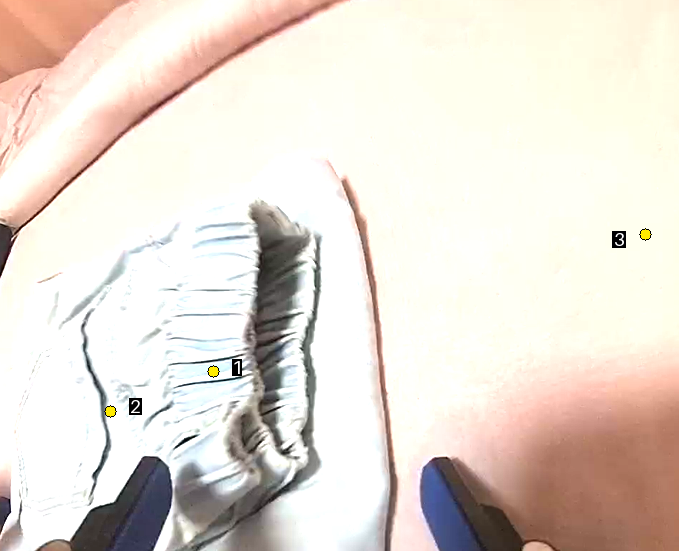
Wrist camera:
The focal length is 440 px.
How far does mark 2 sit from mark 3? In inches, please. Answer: Approximately 8.0 in
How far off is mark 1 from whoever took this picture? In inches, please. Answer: Approximately 4.9 in
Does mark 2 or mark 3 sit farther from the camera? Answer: Mark 2
